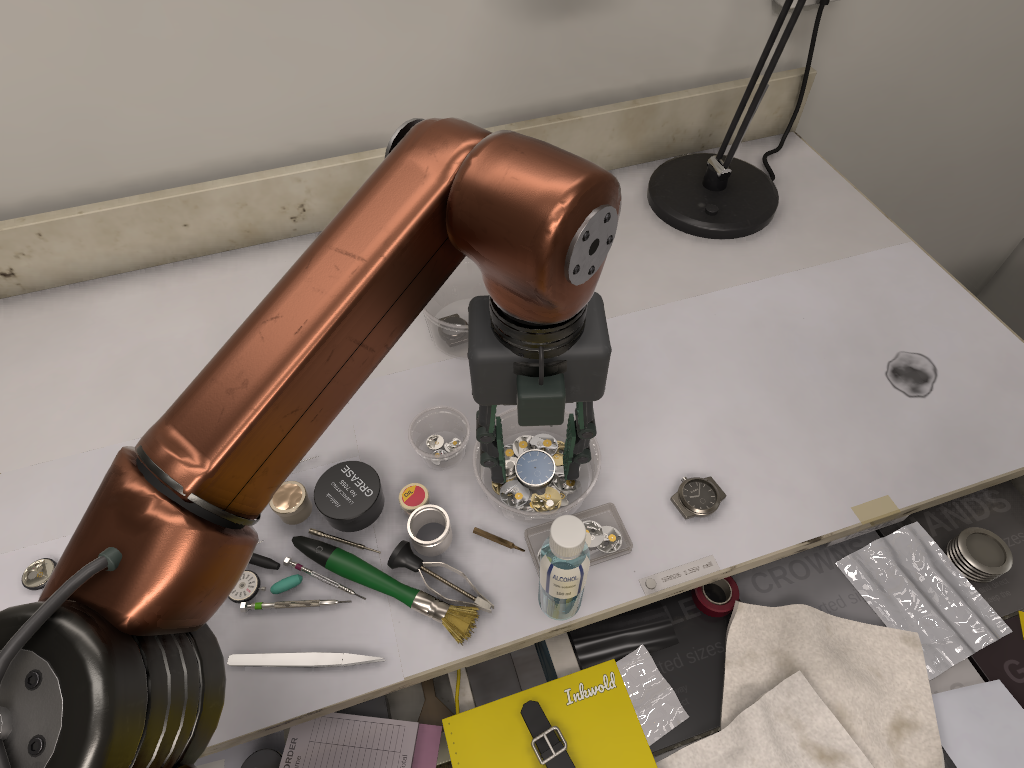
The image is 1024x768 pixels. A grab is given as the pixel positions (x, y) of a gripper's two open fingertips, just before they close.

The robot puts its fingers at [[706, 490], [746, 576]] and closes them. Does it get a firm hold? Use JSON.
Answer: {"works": false, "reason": "finger_hits_object"}

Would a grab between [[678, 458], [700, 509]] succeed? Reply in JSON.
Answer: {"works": false, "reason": "finger_hits_object"}

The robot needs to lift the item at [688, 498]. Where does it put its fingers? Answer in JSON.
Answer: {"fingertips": [[688, 468], [708, 529]]}

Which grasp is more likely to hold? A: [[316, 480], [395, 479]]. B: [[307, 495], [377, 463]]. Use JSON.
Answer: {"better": "A", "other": "blocked"}

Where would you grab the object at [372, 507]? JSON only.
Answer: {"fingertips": [[315, 516], [387, 482]]}

